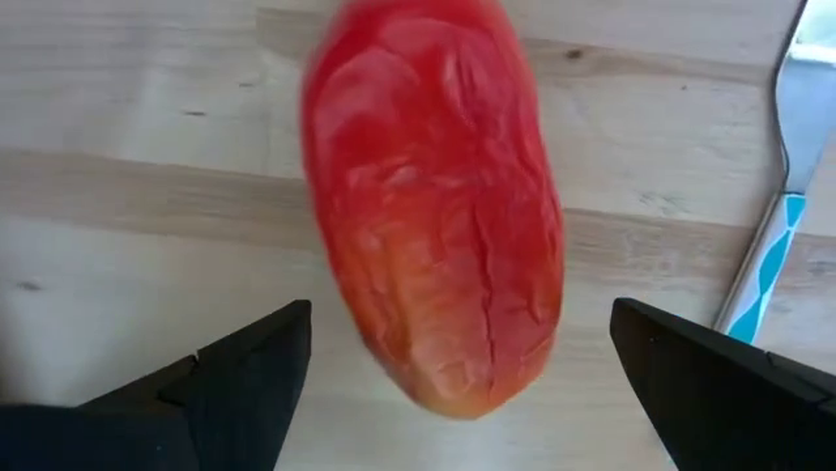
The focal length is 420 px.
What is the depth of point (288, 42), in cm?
11.9
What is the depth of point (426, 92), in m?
0.077
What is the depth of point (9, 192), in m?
0.145
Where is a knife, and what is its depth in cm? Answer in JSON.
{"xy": [779, 241], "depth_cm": 13.8}
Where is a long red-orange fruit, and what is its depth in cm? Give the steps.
Location: (435, 208)
Endpoints: (321, 228), (552, 180)
Apparent size = √((552 − 321)² + (228 − 180)²) = 236 px
Real size ≈ 5.0 cm
Depth = focal length × real size ÷ apparent size = 420 × 5.0 ÷ 236 = 8.9 cm
